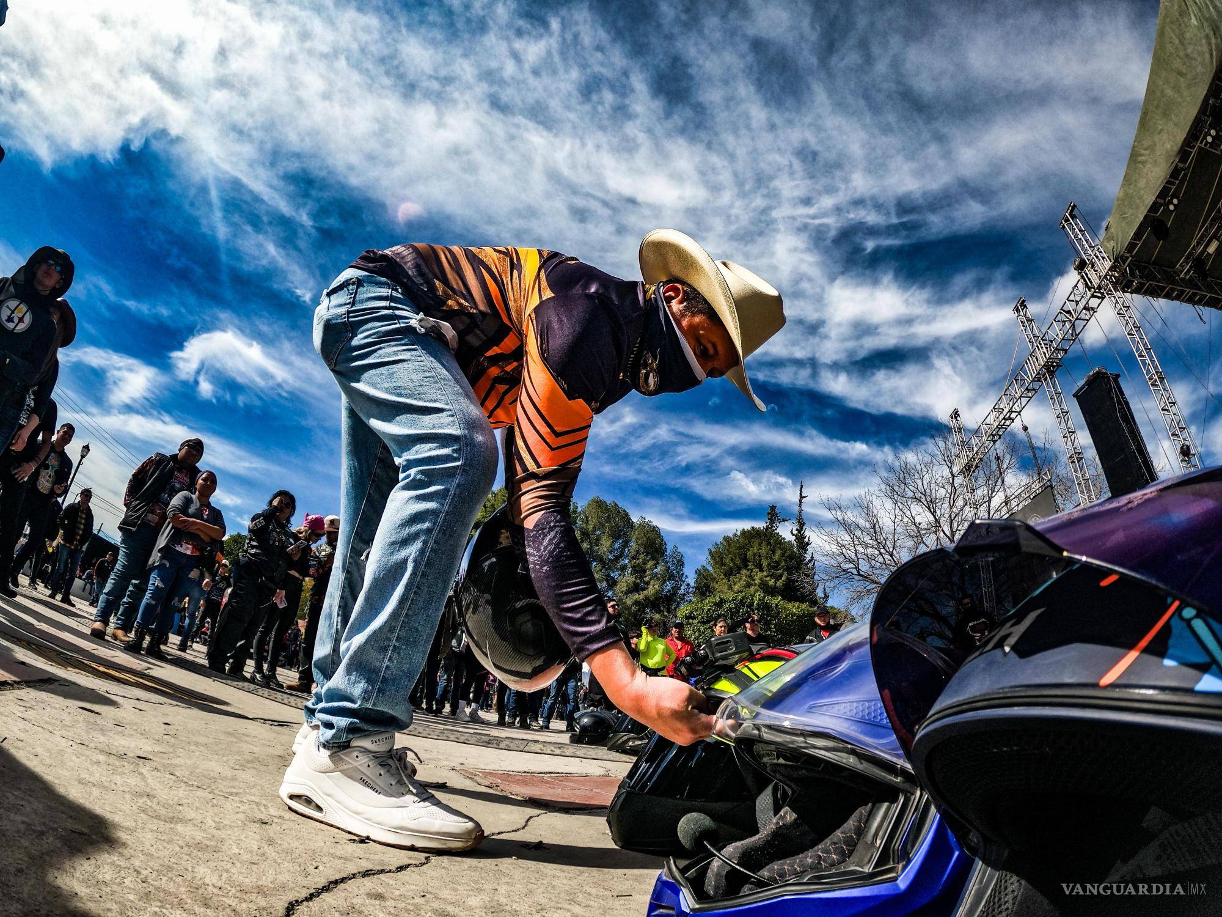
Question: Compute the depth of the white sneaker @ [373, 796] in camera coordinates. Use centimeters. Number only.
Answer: 123.2

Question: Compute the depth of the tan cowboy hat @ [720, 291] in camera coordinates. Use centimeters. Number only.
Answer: 142.9

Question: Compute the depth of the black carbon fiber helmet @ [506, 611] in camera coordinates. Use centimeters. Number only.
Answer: 131.3

